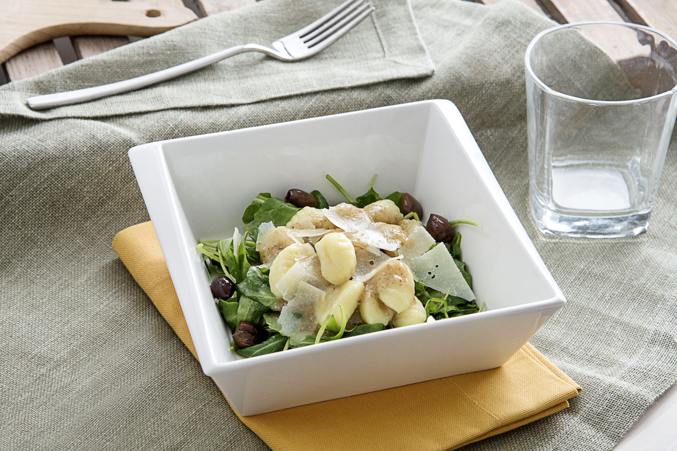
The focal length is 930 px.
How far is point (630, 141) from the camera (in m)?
0.53
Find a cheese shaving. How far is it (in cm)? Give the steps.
Location: (441, 273)
Endpoints: (418, 257), (474, 298)
Size in pixels = sqrt((474 - 418)**2 + (298 - 257)**2) = 69 px
Real size ~ 3.4 cm
Distance from the camera = focal length * real size / size in pixels = 930 * 3.4 / 69 = 45.8 cm
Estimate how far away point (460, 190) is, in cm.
48.7
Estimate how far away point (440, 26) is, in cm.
66.1
